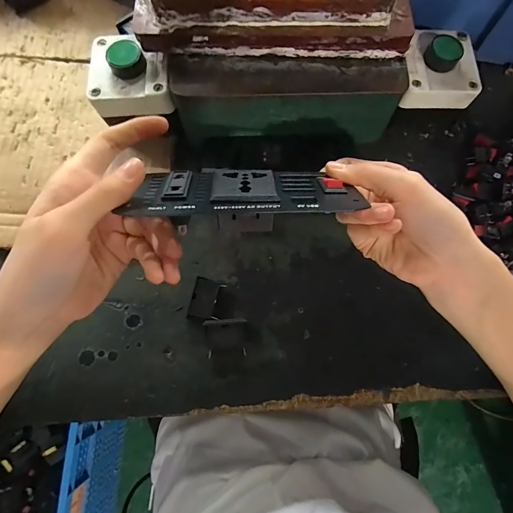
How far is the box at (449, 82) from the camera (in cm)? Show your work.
Edge pixels: (407, 71), (479, 71)
Real span ≈ 6.3 cm
Span in pixels = 479 - 407 = 72 px
Focal length ≈ 310 px
Depth = focal length × real span / span in pixels = 310 × 6.3 / 72 = 27.1 cm
